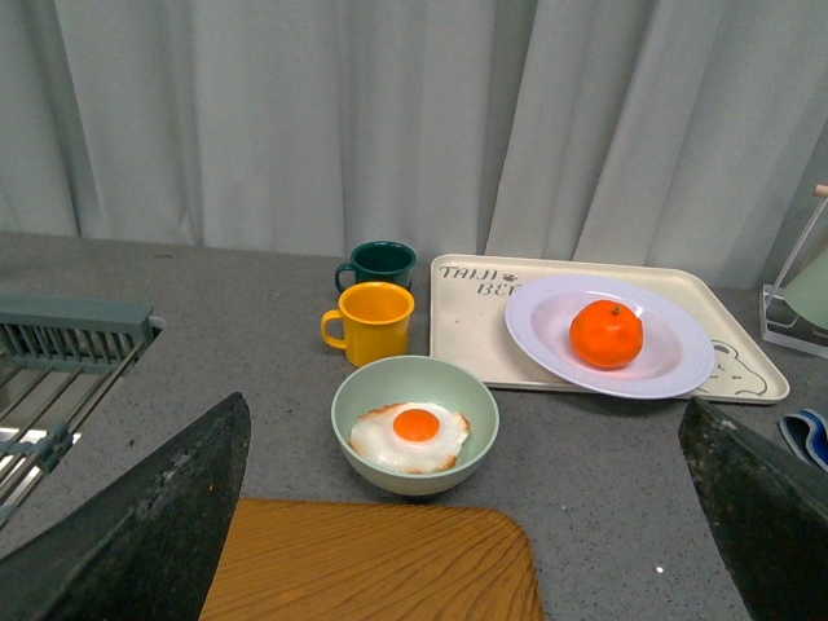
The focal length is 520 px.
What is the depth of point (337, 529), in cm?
36.6
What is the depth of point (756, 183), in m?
0.634
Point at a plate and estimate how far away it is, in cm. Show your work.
Location: (674, 362)
Endpoints: (509, 303), (710, 370)
Apparent span = √((710 - 509)² + (370 - 303)²) = 212 px
Actual span ≈ 22.4 cm
Depth = focal length × actual span / apparent span = 520 × 22.4 / 212 = 54.9 cm
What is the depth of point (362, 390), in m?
0.446
